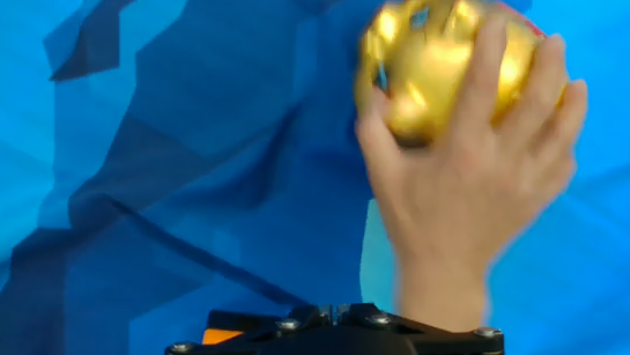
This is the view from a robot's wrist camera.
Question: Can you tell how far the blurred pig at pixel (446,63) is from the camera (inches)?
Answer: ~12.3 inches

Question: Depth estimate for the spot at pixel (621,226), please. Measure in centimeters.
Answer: ~49.3 centimeters

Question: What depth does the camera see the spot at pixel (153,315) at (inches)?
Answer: ~18.9 inches

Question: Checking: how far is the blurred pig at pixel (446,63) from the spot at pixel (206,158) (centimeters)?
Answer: ~22.0 centimeters

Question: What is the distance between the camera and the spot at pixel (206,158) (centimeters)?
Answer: ~44.2 centimeters

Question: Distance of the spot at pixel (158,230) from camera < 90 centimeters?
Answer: Yes

